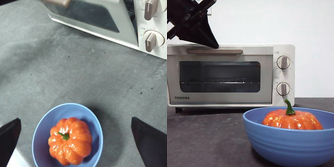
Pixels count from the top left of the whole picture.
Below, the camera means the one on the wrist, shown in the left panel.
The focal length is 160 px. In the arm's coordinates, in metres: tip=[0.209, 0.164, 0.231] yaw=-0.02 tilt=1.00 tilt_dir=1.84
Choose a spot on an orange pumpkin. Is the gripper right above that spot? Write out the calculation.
Orange pumpkin: at (69, 141)
Spot straight below the gripper: (121, 160)
Offset right in the picture ≈ -0.073 m
Offset up in the picture ≈ 0.025 m
Picture right, in the arm's axes = (cos(yaw), sin(yaw)) = (cos(-0.02), sin(-0.02)) = (1.000, -0.020)
Picture up, in the arm's axes = (-sin(yaw), cos(yaw)) = (0.020, 1.000)
Move = offset right * picture right + offset up * picture up = -0.073 * (1.000, -0.020) + 0.025 * (0.020, 1.000) = (-0.072, 0.026) m
New position = tip + move = (0.209, 0.164) + (-0.072, 0.026) = (0.137, 0.190) m
Distance to move = sqrt((-0.072)^2 + 0.026^2) = 0.077 m
Lined up (within 0.02 m)? 0.077 >= 0.02, so no
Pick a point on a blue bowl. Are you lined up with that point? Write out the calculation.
Blue bowl: at (41, 141)
Spot straight below the gripper: (121, 160)
Offset right in the picture ≈ -0.141 m
Offset up in the picture ≈ 0.033 m
Picture right, in the arm's axes = (cos(yaw), sin(yaw)) = (cos(-0.02), sin(-0.02)) = (1.000, -0.020)
Picture up, in the arm's axes = (-sin(yaw), cos(yaw)) = (0.020, 1.000)
Move = offset right * picture right + offset up * picture up = -0.141 * (1.000, -0.020) + 0.033 * (0.020, 1.000) = (-0.140, 0.036) m
New position = tip + move = (0.209, 0.164) + (-0.140, 0.036) = (0.069, 0.200) m
Distance to move = sqrt((-0.140)^2 + 0.036^2) = 0.145 m
Lined up (within 0.02 m)? 0.145 >= 0.02, so no
